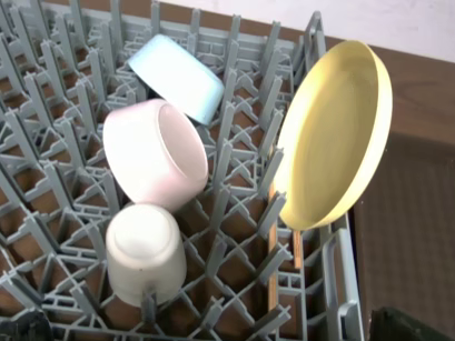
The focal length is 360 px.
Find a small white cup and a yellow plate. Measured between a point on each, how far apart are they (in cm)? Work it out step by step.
Small white cup: pixel (144, 243), depth: about 27.9 cm
Yellow plate: pixel (336, 122), depth: about 36.6 cm
Offset in the image plane: about 21.2 cm
Depth offset = 36.6 - 27.9 = 8.7 cm
Distance = sqrt(offset in the image plane^2 + depth offset^2) = sqrt(21.2^2 + 8.7^2) = 22.9 cm
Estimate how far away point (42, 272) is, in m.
0.363
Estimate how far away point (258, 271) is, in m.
0.365
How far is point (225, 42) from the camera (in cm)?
54.7
